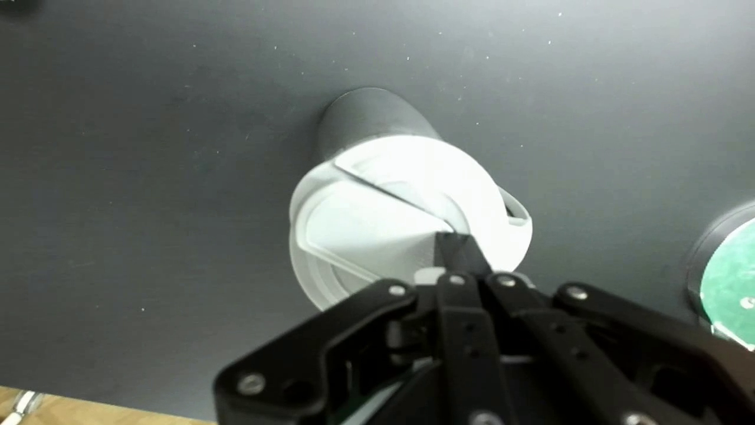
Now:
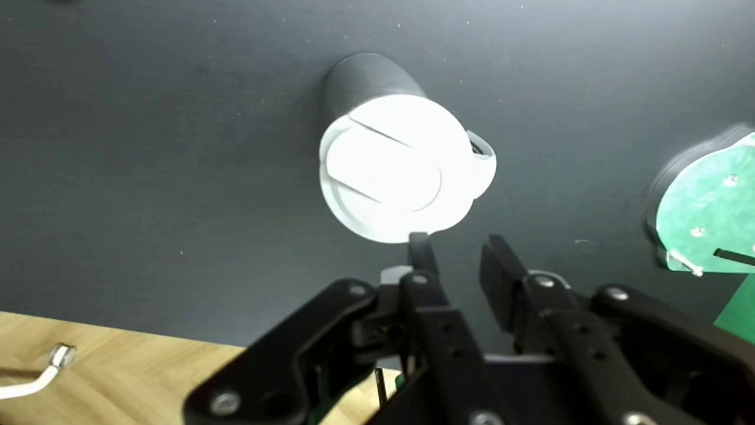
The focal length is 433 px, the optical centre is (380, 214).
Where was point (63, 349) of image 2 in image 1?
[30, 394]
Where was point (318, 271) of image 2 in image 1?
hidden
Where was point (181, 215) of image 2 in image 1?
[146, 267]
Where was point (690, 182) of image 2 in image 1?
[740, 246]
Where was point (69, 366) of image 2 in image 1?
[35, 413]
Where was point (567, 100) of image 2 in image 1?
[598, 148]
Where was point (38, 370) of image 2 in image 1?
[1, 416]
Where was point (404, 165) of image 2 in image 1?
[412, 234]
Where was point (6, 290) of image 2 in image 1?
out of view
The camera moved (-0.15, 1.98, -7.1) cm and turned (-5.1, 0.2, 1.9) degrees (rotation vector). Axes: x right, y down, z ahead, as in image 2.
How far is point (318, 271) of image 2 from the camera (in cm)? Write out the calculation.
Match in image 1: hidden, so can't triangulate
Depth ~ 54.5 cm
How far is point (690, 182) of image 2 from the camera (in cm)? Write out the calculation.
Match in image 1: (740, 246)
Lens distortion: small
Without the rotation = (740, 246) rotated by (5.1, -0.2, -1.9) degrees = (737, 195)
Parallax in x = 737 - 690 = 47 px
Pixels from centre = 737 - 380 = 357 px
Depth = (focal length * move right - pixels from centre * move ahead) / parallax = (433 * (-0.15) - 357 * (-7.1)) / 47 = (-64.95 - (-2534.7)) / 47 = 2469.75 / 47 = 52.5 cm
